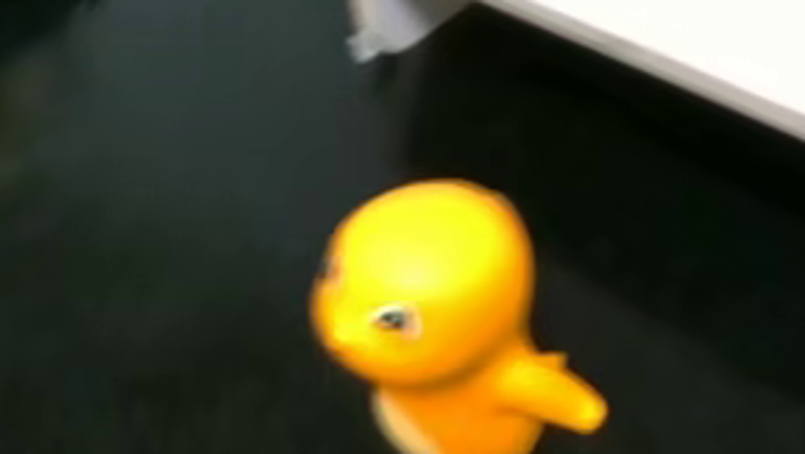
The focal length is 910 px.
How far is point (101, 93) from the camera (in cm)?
56.5
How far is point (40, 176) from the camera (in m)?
0.520
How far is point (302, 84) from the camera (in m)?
0.545
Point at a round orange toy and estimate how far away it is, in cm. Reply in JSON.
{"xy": [427, 279], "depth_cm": 26.2}
